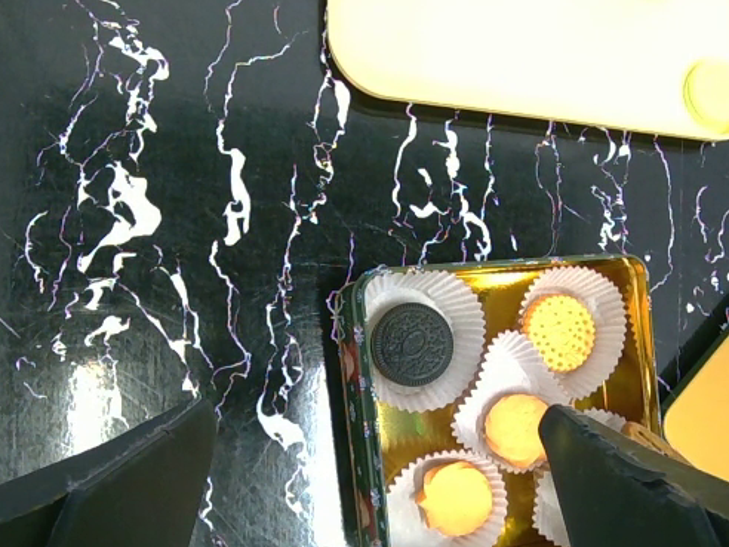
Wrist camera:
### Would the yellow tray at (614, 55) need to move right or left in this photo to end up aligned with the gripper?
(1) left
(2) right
1

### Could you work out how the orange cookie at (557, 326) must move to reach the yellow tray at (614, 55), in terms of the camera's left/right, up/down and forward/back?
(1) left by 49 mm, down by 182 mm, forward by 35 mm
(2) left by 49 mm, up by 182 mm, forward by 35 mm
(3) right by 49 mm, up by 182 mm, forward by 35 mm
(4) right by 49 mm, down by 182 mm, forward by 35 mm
3

